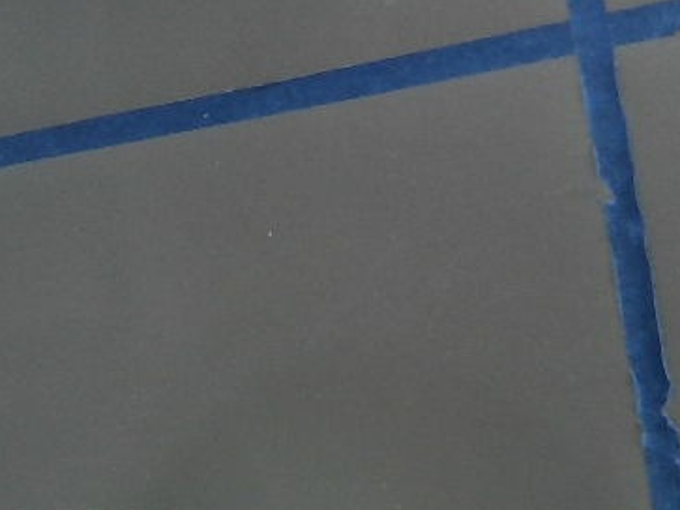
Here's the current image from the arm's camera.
Can you tell how far point [103, 477] is from the camera? No need to be exact.

10 in

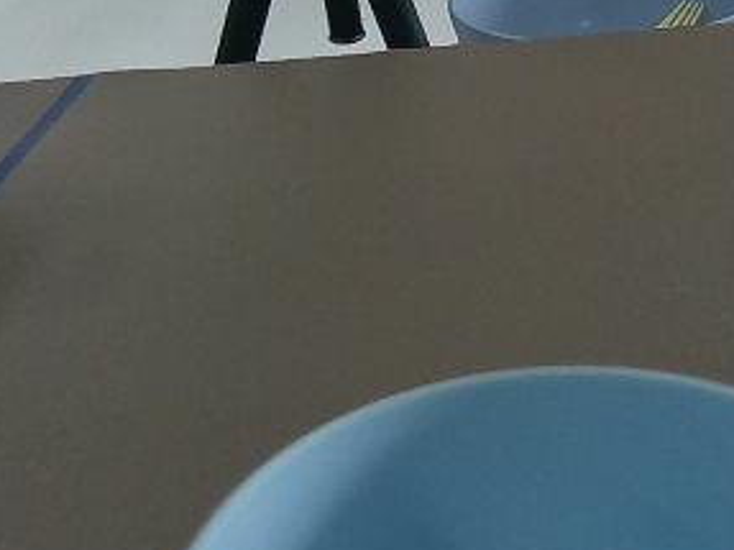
Can you tell how far point [83, 436] is from the camera? No need to be exact.

14 in

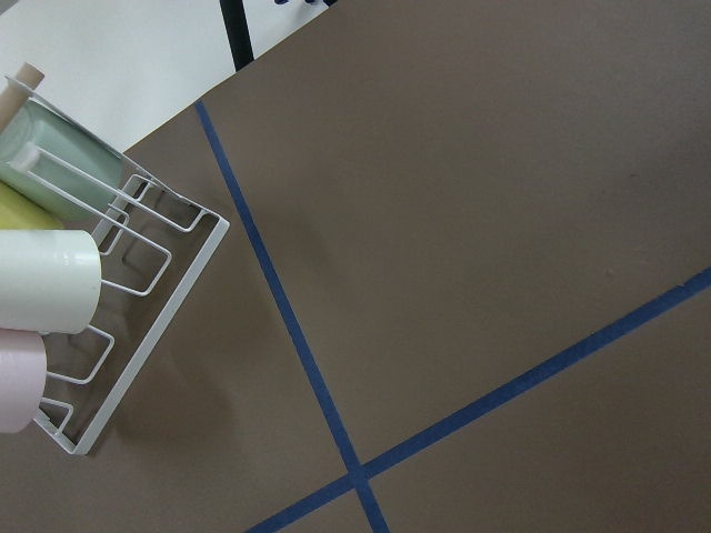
Can you tell how far point [353, 79] is from the camera? No need to be exact.

18 in

